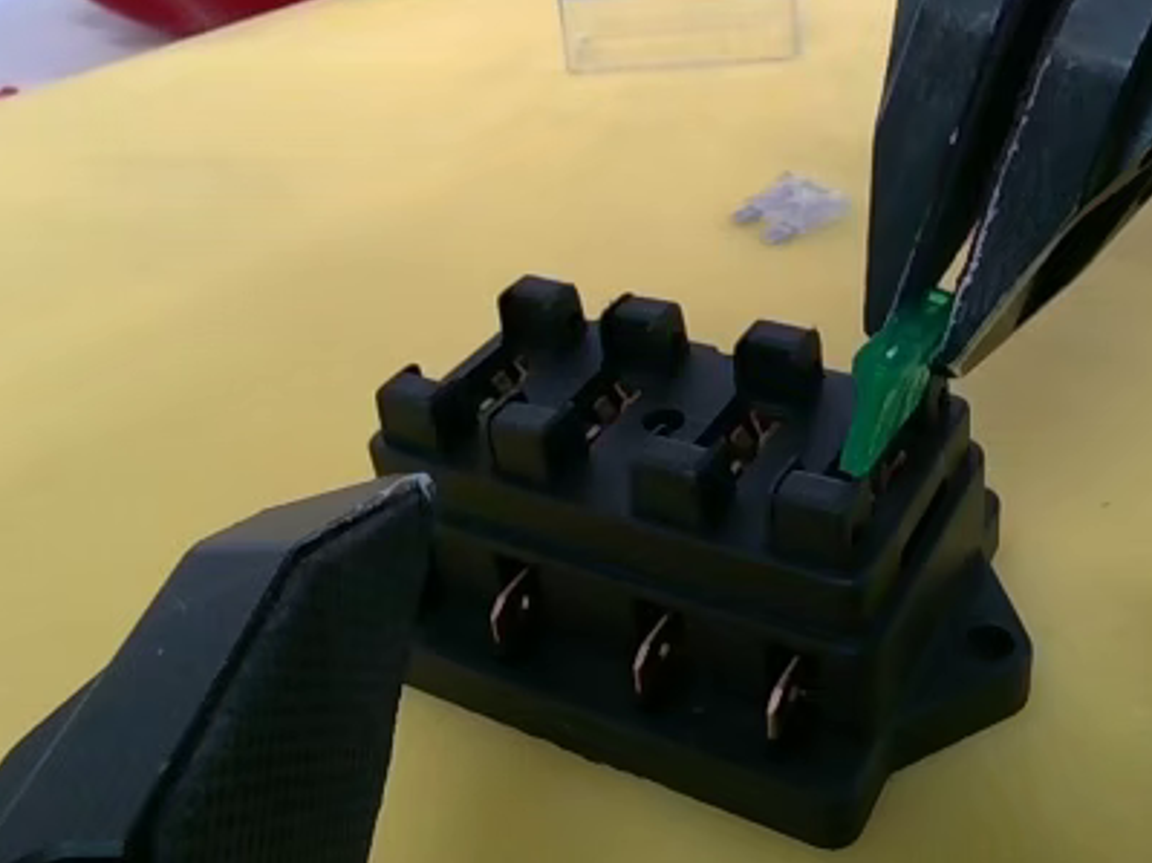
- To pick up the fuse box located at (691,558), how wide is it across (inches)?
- Looks like 2.1in.
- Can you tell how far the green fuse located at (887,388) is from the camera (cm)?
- Somewhere near 11.3cm.
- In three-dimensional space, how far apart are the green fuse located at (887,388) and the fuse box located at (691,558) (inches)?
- Around 1.1in, point to point.
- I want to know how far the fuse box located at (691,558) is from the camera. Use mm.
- Around 119mm.
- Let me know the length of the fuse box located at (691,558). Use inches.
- Probably 3.1in.
